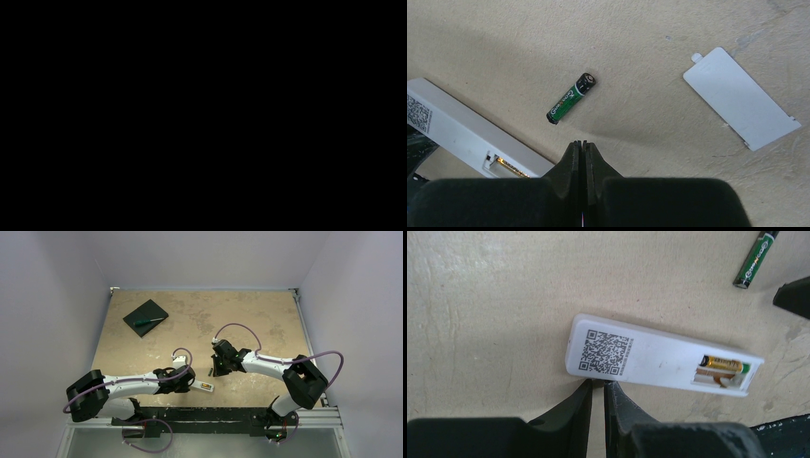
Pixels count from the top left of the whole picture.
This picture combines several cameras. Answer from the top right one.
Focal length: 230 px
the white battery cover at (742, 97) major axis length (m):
0.06
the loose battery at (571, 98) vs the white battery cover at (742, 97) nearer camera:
white battery cover
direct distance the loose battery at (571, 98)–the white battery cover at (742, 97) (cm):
9
